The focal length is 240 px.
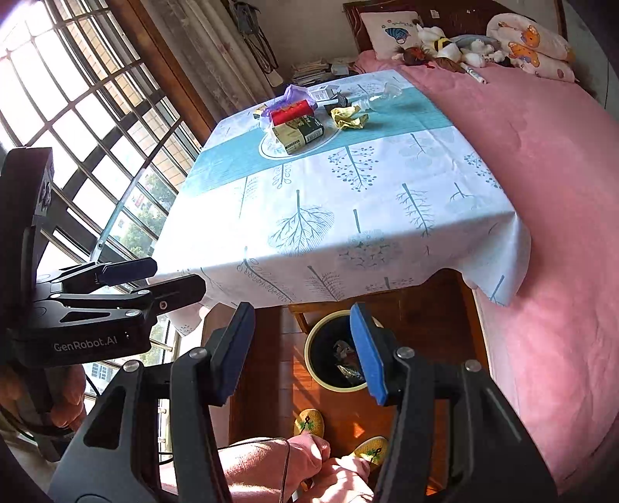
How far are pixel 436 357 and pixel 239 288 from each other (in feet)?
2.319

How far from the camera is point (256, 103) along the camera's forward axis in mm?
1158

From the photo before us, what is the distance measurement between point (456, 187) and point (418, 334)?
642mm

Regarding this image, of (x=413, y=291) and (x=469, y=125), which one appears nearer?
(x=469, y=125)

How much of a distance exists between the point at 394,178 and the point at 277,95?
1258 mm

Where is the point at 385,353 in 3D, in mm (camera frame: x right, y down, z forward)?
(32, 43, 80)

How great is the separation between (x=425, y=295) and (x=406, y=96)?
693 mm

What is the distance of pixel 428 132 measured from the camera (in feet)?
1.198

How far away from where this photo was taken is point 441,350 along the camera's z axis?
26.27 inches

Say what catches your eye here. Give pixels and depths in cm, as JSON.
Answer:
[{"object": "red box", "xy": [290, 109], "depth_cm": 48.1}, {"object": "bin", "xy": [309, 360], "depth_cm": 61.8}]

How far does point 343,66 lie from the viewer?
1.124 meters

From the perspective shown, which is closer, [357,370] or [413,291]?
[357,370]

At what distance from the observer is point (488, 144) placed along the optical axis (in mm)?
465

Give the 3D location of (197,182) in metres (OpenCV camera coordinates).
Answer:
(-0.269, -0.152, 0.549)

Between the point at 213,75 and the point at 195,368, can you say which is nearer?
the point at 195,368

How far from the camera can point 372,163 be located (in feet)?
1.196

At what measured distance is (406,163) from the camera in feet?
1.111

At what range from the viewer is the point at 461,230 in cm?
26.3
